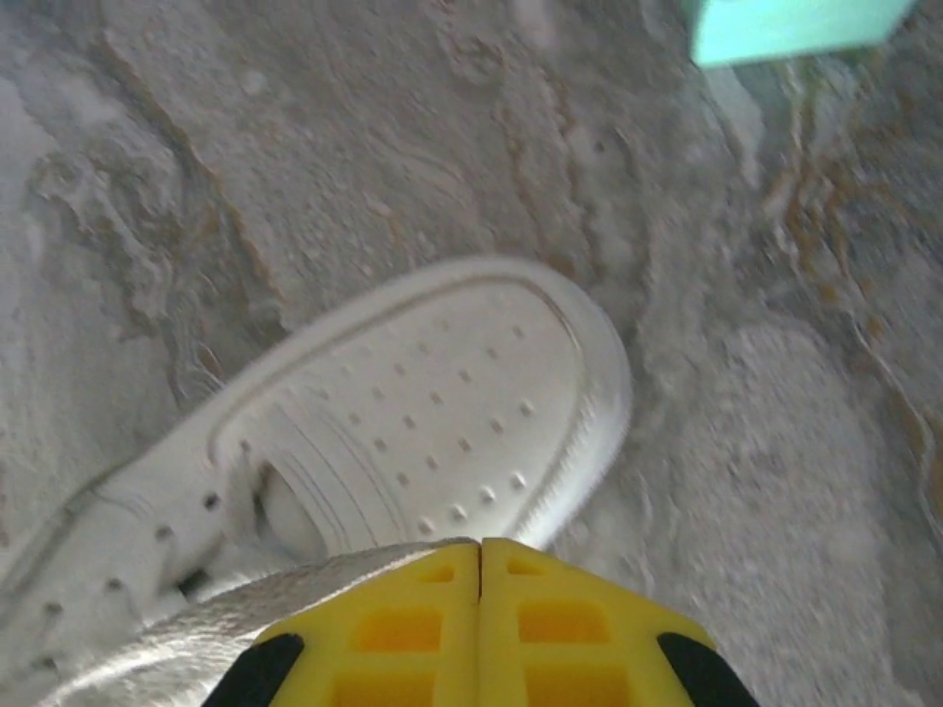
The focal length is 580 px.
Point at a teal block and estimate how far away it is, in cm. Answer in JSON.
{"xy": [731, 30], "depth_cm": 17.5}
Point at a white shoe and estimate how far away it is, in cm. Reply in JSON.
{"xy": [457, 404], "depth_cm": 12.8}
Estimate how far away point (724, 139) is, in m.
0.184
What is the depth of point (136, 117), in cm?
24.3
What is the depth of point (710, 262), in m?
0.178
